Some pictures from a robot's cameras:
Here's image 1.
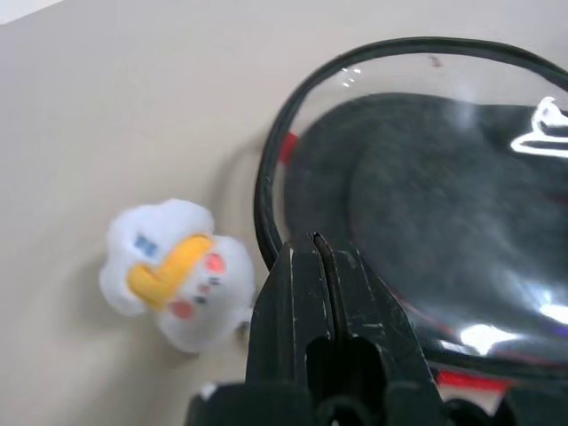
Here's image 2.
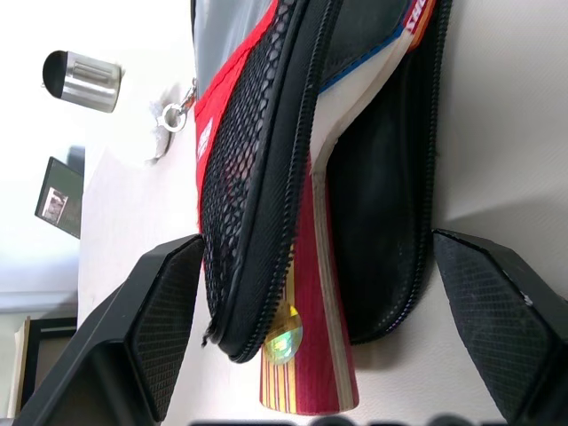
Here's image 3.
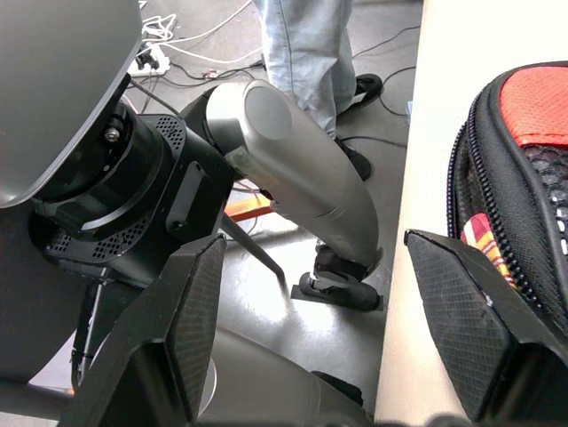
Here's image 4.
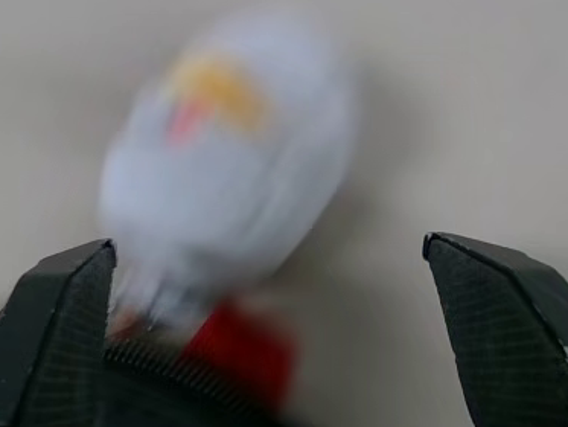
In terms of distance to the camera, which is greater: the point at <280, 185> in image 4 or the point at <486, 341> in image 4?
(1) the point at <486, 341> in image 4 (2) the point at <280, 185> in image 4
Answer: 2
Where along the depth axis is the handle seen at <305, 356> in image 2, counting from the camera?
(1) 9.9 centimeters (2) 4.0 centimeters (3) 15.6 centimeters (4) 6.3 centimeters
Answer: 1
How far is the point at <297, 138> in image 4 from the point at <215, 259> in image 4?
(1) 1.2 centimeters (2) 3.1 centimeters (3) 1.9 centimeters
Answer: 2
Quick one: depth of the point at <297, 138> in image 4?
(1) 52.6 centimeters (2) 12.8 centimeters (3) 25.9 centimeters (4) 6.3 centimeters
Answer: 2
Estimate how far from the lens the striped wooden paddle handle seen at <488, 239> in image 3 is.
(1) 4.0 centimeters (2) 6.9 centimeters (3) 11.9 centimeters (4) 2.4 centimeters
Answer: 3
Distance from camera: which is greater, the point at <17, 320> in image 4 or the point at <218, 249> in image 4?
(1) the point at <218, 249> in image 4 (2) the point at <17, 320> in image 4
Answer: 1
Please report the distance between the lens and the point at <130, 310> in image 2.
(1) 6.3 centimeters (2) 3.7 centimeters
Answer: 1
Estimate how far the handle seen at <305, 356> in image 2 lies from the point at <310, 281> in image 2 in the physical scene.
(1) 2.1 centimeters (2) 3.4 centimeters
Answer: 1
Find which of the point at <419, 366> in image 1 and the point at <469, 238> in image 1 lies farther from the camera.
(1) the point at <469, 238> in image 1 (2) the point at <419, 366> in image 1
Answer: 1
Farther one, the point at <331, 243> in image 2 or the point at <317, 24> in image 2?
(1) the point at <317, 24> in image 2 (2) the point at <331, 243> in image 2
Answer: 2
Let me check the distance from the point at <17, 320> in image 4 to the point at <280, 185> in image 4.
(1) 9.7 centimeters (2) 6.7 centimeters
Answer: 2
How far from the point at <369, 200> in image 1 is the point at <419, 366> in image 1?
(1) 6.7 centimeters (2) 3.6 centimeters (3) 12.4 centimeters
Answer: 3
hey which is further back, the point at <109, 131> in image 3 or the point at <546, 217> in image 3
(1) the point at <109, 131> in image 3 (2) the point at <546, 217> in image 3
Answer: 1
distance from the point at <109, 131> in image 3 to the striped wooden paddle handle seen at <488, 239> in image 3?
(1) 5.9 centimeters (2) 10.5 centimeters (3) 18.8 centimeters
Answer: 3
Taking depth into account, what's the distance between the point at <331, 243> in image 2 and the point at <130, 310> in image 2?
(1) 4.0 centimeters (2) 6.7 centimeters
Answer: 2
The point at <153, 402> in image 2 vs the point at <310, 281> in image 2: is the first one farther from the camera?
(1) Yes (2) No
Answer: 2
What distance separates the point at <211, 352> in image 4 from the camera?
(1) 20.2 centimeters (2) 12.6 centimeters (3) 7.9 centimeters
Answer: 2
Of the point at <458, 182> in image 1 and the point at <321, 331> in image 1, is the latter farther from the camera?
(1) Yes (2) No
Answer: 2
